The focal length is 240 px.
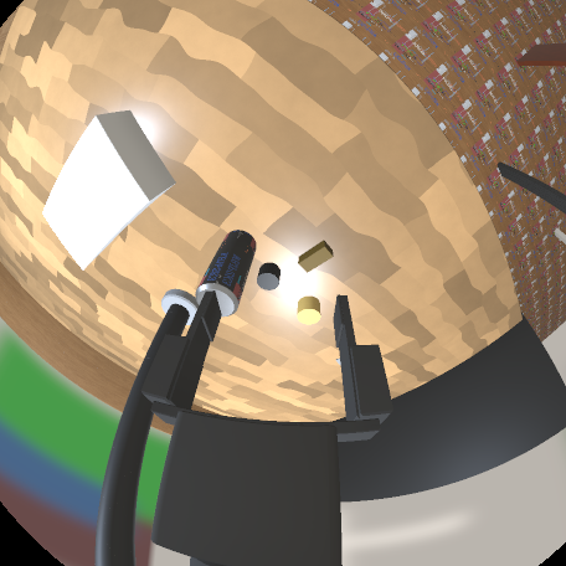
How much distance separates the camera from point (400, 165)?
266 millimetres

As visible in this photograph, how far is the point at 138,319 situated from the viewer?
21.11 inches

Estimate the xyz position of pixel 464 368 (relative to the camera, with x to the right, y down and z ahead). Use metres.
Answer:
(0.560, 0.283, 0.563)

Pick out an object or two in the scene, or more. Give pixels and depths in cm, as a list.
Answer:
- cylinder (308,309): 40.5 cm
- box (104,185): 23.8 cm
- block (315,256): 35.0 cm
- can (229,271): 27.5 cm
- cap (268,276): 37.0 cm

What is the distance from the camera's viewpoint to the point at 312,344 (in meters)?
0.524

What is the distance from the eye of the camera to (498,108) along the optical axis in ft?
2.263

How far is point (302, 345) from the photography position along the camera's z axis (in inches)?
20.85

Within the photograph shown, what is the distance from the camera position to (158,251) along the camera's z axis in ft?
1.289

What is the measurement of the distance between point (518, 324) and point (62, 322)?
5.166 feet

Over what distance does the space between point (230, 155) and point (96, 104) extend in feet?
0.867

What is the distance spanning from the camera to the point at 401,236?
1.101ft

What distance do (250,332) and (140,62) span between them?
1.759 ft

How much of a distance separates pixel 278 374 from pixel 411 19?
166.4cm

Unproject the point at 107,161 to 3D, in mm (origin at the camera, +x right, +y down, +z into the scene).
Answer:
(-227, -145, 217)

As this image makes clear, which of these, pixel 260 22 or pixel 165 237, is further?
pixel 165 237

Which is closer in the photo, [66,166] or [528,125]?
[66,166]

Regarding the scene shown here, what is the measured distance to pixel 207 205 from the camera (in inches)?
13.03

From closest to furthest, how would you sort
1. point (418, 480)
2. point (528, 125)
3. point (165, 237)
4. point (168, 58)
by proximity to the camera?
point (168, 58), point (165, 237), point (418, 480), point (528, 125)
